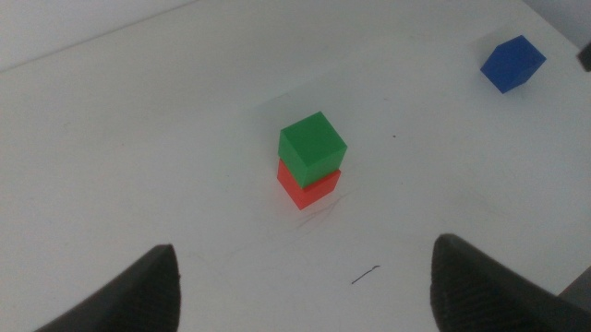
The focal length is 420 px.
Rotate this image 180 degrees: would the blue cube at (515, 59) then appear higher than the green cube at (312, 147)? -> no
In a mirror-image copy of this photo, is the green cube at (312, 147) to the right or left of the blue cube at (515, 59)? -> right
Pushing the blue cube at (515, 59) over toward the green cube at (312, 147): left or right, camera view? -> left
